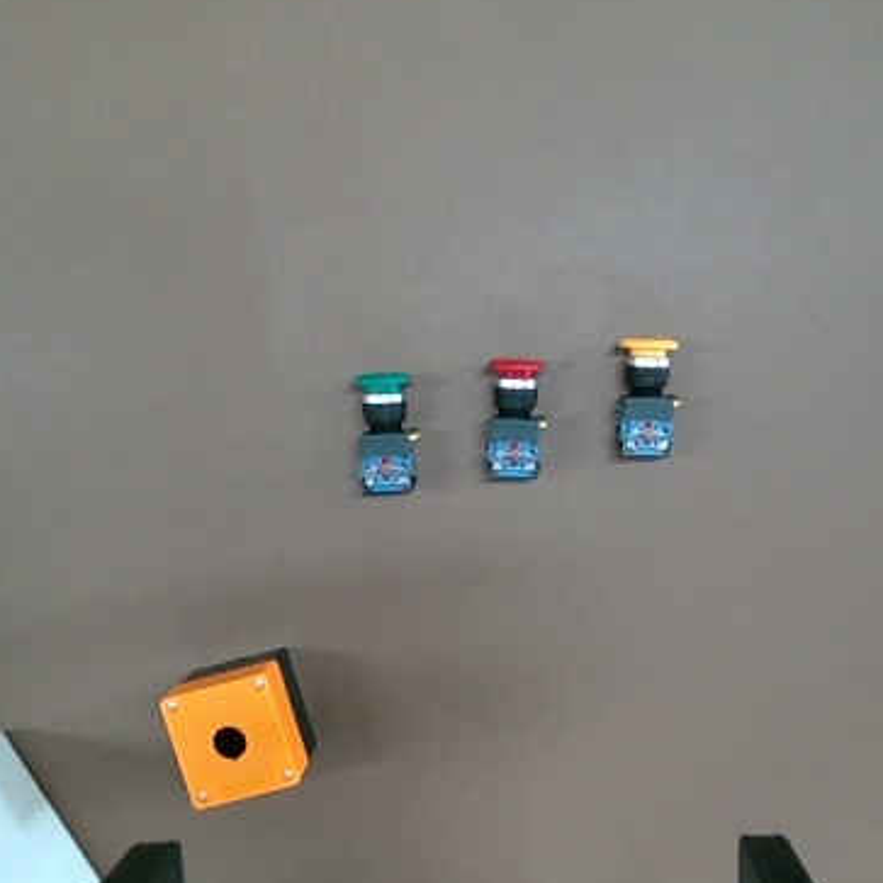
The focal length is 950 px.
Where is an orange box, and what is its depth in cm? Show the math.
Position in the image: (239, 726)
Edge pixels: (176, 751), (305, 709)
Size in the image = √((305 − 176)² + (751 − 709)²) = 136 px
Real size ≈ 8.7 cm
Distance = focal length × real size ÷ size in the image = 950 × 8.7 ÷ 136 = 60.8 cm
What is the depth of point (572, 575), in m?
0.663
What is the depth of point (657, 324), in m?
0.641
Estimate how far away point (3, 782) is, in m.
0.632
